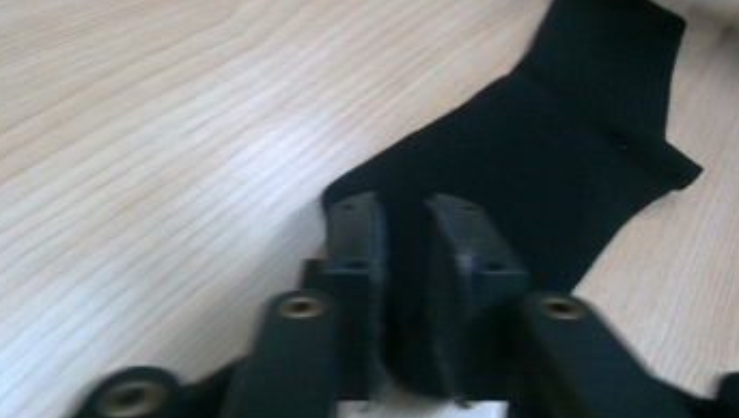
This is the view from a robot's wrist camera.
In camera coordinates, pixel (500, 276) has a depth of 8 cm.
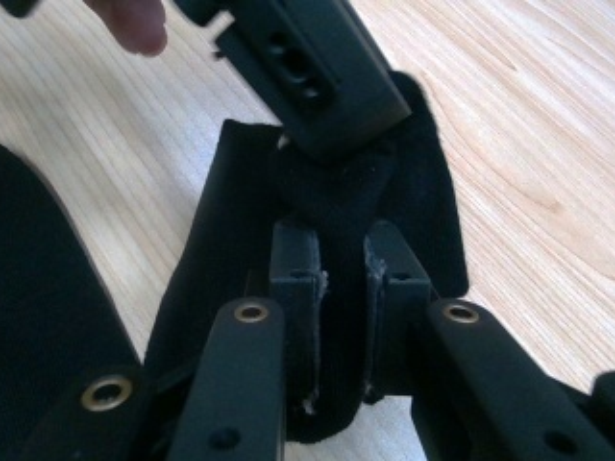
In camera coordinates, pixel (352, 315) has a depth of 8 cm.
